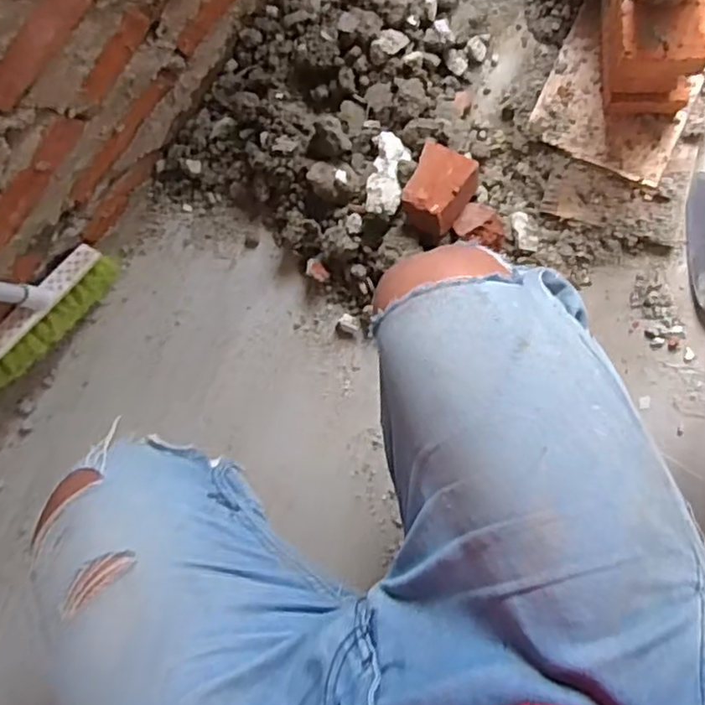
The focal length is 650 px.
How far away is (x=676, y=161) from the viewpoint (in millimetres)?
627

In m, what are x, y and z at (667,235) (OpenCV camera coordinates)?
(0.336, -0.123, 0.635)

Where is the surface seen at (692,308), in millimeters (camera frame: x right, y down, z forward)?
(361, -45, 644)

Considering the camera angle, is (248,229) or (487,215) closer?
(487,215)

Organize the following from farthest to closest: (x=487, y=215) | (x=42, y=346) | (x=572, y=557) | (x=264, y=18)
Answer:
(x=42, y=346) > (x=264, y=18) > (x=487, y=215) > (x=572, y=557)

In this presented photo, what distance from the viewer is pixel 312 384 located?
2.469 ft

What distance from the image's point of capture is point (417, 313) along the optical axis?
0.433m

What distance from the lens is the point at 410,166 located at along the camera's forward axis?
2.136 ft

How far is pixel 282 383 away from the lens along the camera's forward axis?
762 millimetres

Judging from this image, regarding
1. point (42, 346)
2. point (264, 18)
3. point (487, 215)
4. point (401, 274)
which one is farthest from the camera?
point (42, 346)

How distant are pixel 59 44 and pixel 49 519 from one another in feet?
1.203

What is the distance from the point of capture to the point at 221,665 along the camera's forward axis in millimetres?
460

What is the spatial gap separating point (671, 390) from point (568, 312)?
279 mm

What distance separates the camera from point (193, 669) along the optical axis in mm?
457

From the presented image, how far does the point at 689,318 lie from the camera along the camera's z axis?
2.118 ft

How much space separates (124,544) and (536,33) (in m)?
0.624

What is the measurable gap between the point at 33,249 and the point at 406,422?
0.454 meters

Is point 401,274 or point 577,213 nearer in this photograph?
point 401,274

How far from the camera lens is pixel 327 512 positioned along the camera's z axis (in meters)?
0.749

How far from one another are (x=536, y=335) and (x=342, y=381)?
1.164ft

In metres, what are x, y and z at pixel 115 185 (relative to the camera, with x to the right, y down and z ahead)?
(-0.252, -0.187, 0.730)

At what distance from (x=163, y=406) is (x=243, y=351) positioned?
0.107 m
